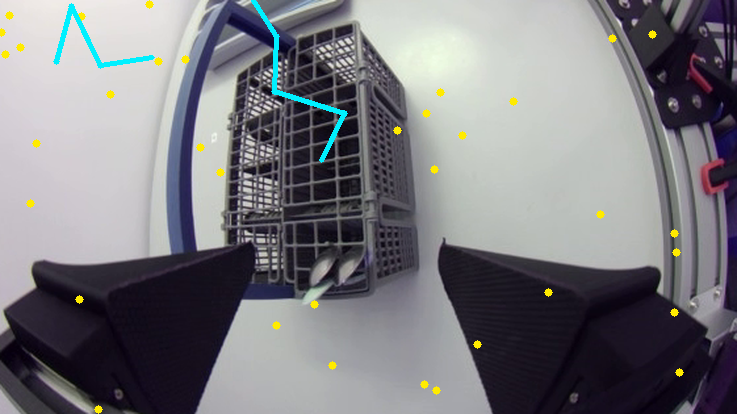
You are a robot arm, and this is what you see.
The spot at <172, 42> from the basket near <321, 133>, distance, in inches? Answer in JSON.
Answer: {"result_in": 30}
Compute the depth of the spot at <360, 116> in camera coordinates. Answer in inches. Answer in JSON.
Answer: {"result_in": 8}
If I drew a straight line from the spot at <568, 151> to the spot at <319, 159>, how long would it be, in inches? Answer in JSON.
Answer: {"result_in": 9}
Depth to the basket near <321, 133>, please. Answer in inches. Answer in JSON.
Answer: {"result_in": 9}
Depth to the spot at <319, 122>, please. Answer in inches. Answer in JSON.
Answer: {"result_in": 9}
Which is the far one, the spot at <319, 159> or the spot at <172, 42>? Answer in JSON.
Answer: {"result": "spot at <172, 42>"}
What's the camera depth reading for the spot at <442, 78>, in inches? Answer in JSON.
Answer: {"result_in": 12}
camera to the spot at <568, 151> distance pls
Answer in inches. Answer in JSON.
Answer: {"result_in": 9}
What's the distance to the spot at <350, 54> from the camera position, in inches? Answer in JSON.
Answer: {"result_in": 9}
